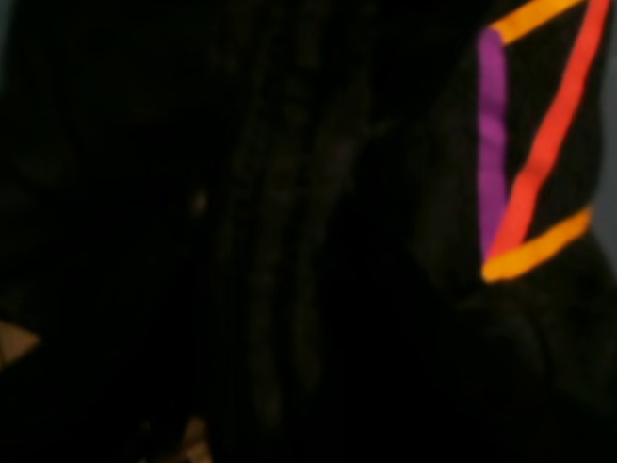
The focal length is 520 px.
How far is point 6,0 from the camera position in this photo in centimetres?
26.3

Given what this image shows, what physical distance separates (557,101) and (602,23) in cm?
3.0

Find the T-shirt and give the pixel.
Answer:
(307,177)

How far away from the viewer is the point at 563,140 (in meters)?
0.163

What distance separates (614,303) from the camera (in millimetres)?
157

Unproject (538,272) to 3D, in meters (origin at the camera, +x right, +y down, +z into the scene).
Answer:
(0.069, 0.012, 0.161)

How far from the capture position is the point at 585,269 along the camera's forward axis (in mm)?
161

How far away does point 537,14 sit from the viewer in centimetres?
16.2

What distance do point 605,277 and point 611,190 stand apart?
0.089ft

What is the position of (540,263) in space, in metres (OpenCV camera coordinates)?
(0.069, 0.009, 0.161)

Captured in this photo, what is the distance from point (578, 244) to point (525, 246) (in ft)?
0.053

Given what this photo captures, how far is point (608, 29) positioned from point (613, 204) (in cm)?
5.5

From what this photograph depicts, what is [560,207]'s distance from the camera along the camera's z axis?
0.162m

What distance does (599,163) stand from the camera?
164 millimetres

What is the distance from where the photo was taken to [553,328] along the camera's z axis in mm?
158
